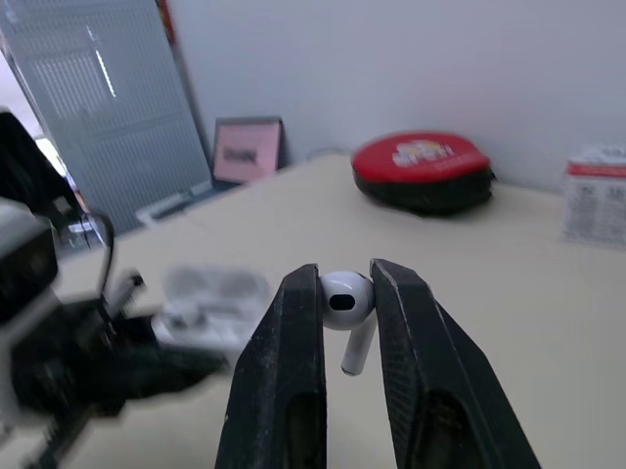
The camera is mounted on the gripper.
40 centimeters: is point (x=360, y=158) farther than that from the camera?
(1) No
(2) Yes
2

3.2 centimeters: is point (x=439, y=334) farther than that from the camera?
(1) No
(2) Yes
2

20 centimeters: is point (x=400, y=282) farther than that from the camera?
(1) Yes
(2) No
2

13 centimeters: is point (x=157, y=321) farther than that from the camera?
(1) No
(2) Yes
2

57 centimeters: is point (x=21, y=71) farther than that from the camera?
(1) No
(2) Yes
2

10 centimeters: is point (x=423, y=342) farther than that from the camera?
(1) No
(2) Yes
1

